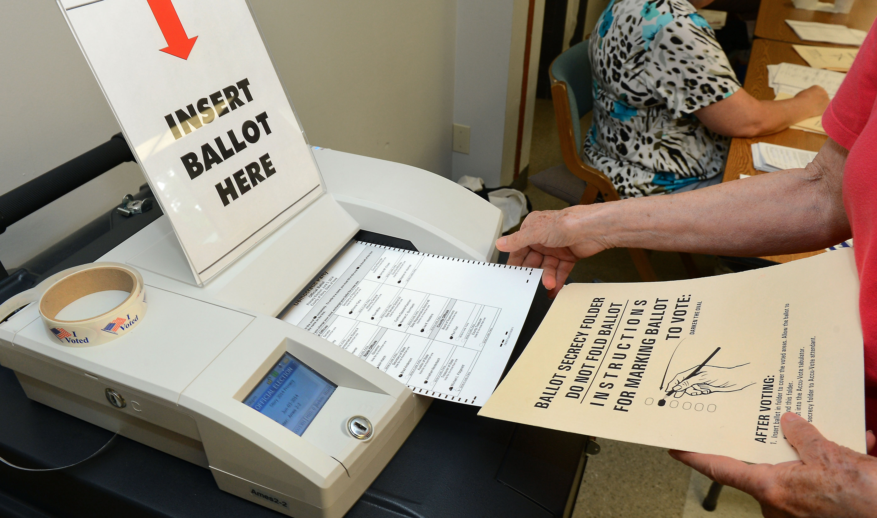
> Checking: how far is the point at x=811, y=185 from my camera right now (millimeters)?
Roughly 636 mm.
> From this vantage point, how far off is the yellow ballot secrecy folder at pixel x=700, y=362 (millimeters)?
Roughly 492 mm.
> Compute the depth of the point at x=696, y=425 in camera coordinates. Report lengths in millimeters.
Roughly 451 mm.
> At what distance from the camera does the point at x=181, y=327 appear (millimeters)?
Roughly 498 mm.
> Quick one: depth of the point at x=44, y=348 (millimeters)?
Roughly 482 mm.
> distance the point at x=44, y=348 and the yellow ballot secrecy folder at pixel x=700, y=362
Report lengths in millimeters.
Roughly 486 mm.
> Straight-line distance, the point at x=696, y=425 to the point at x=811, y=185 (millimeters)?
Roughly 320 mm.
